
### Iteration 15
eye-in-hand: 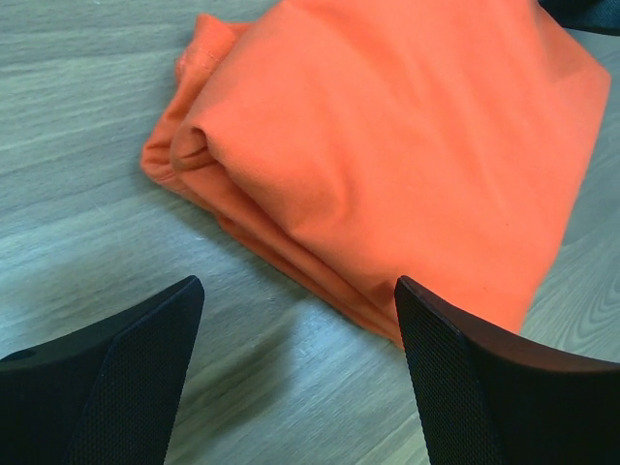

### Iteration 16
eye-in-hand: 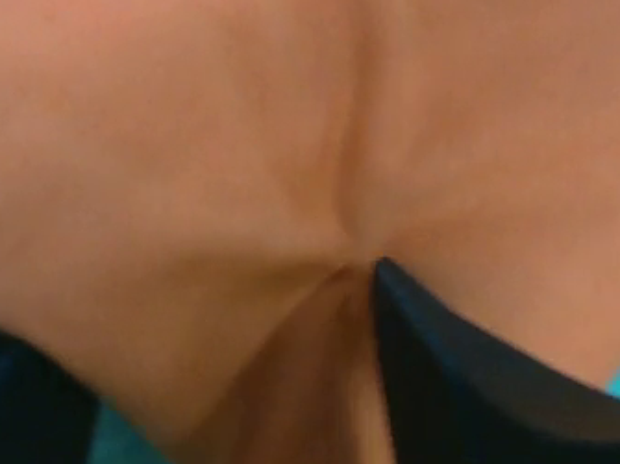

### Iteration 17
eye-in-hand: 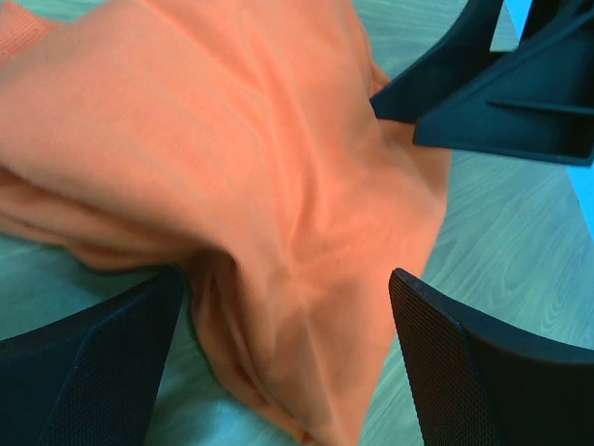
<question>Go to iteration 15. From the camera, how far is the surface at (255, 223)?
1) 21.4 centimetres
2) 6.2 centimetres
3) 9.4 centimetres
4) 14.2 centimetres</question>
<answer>4)</answer>
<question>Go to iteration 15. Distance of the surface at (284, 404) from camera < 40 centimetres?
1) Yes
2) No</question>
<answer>1)</answer>
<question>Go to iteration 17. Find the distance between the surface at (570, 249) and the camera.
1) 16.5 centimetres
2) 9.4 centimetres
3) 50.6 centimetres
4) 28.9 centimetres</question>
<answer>3)</answer>
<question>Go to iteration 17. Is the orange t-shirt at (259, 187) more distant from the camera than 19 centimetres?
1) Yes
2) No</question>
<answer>2)</answer>
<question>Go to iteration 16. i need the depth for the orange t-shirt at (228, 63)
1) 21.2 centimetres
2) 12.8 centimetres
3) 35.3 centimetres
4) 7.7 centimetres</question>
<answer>2)</answer>
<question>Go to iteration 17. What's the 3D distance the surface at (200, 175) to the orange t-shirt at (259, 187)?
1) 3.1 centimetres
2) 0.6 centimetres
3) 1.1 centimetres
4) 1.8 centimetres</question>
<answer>1)</answer>
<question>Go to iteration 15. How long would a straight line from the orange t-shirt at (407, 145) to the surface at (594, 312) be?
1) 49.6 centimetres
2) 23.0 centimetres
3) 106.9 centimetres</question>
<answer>2)</answer>
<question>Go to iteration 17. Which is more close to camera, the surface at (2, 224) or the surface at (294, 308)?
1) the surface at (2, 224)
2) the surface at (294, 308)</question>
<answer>1)</answer>
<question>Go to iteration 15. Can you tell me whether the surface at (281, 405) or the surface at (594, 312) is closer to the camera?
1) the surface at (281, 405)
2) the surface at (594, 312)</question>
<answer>1)</answer>
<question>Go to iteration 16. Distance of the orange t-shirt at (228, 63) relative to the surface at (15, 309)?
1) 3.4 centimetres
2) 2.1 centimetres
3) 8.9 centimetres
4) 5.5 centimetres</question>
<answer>4)</answer>
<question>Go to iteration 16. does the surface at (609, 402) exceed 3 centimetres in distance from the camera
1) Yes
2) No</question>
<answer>1)</answer>
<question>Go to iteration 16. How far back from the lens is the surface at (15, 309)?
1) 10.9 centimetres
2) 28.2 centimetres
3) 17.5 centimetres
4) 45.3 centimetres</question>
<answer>1)</answer>
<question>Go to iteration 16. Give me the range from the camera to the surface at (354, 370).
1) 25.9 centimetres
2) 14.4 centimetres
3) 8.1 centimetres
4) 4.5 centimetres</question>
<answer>2)</answer>
